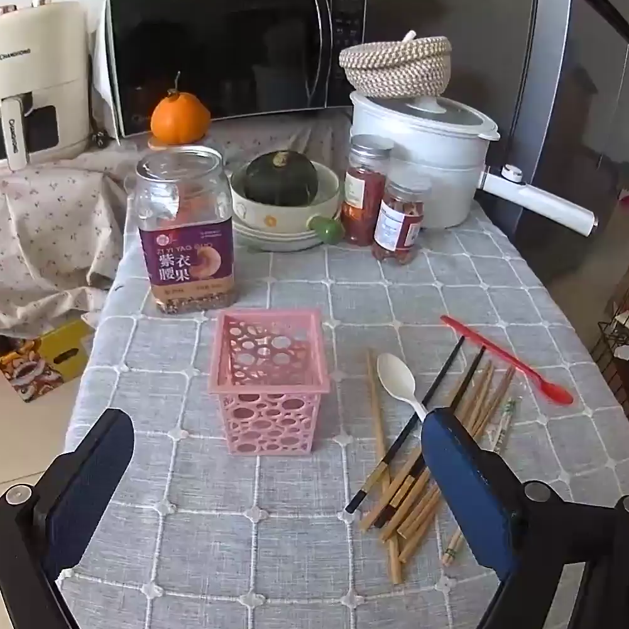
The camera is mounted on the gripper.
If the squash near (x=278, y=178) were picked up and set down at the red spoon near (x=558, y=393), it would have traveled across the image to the right.
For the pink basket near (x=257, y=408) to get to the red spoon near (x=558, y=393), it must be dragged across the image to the right.
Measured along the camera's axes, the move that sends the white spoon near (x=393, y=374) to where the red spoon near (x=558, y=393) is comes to 19.8 centimetres right, 3.1 centimetres down and 2.2 centimetres back.
